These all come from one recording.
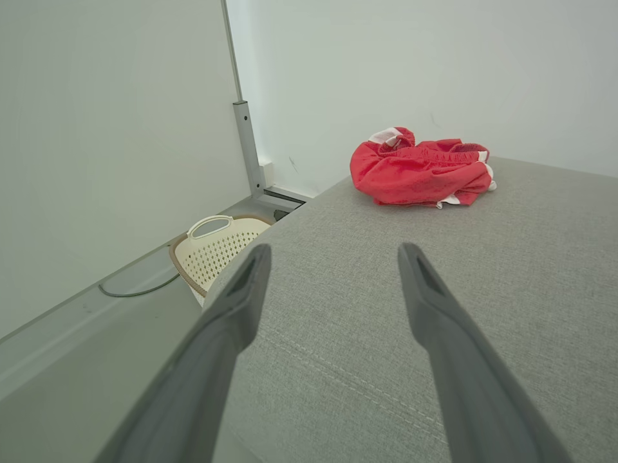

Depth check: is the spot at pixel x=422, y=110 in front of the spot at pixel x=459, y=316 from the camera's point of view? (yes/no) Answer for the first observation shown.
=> no
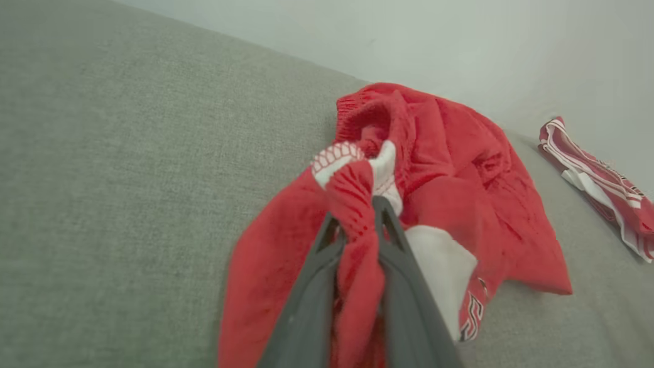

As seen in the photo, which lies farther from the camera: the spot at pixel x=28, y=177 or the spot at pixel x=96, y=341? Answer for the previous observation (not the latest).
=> the spot at pixel x=96, y=341
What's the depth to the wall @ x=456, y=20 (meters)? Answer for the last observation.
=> 0.461 meters
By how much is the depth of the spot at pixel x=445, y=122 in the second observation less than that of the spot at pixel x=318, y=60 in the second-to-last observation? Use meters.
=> 0.635 meters
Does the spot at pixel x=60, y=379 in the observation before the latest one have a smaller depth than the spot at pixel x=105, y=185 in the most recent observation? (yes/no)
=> no
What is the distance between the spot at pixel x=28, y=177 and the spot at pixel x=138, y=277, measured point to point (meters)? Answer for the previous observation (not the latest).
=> 0.337 meters
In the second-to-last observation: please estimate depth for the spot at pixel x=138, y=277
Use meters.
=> 0.835 meters
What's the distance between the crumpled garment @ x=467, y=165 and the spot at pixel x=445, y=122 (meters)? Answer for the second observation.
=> 0.031 meters
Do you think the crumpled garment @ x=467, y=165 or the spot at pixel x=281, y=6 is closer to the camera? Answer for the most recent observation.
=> the crumpled garment @ x=467, y=165
